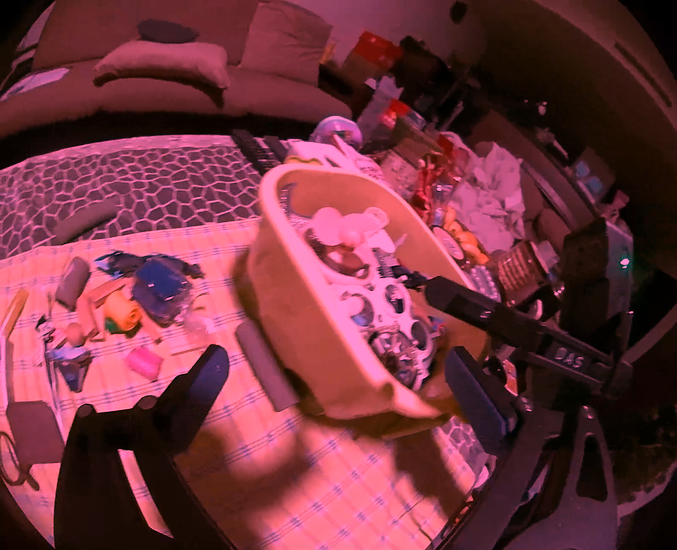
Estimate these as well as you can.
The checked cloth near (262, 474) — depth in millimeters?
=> Depth: 186 millimeters.
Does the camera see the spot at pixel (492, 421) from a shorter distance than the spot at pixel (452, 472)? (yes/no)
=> Yes
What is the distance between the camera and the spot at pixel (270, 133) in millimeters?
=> About 1056 millimeters.
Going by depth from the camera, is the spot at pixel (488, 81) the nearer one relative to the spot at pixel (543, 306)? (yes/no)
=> No
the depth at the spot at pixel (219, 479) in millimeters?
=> The depth is 163 millimeters.
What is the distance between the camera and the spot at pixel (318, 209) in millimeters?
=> Its depth is about 309 millimeters.
